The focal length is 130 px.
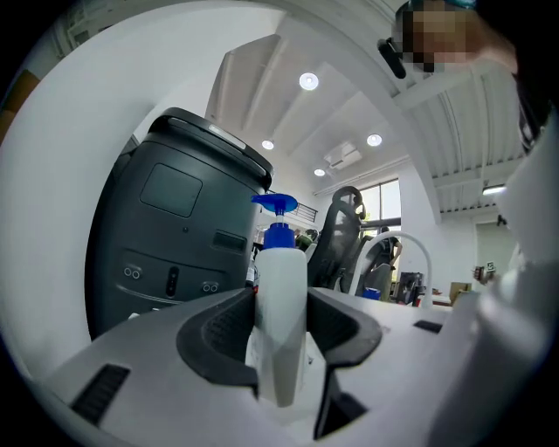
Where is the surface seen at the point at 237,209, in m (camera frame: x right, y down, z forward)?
(-0.147, -0.051, 0.447)

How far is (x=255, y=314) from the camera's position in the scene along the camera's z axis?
8.9 cm

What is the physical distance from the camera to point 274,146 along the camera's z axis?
5.719 meters

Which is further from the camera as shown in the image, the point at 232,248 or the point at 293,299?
the point at 232,248

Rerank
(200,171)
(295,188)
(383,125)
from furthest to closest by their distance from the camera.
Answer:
(295,188), (383,125), (200,171)

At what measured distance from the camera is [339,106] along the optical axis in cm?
330.1

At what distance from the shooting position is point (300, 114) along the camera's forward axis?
13.233 feet

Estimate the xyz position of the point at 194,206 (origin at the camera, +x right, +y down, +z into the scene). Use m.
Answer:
(-0.251, -0.051, 0.349)

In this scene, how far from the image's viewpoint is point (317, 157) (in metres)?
5.661

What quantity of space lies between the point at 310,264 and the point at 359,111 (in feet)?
17.329

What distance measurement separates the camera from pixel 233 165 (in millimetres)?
431

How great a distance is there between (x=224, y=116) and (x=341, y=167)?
5.695 m

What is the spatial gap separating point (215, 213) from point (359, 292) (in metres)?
1.366

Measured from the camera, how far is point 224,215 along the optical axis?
0.413 meters

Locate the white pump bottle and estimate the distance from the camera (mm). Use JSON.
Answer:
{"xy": [281, 289], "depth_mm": 82}

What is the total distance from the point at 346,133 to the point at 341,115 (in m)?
0.726

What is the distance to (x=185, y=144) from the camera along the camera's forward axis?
324 millimetres

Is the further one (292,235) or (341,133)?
(341,133)
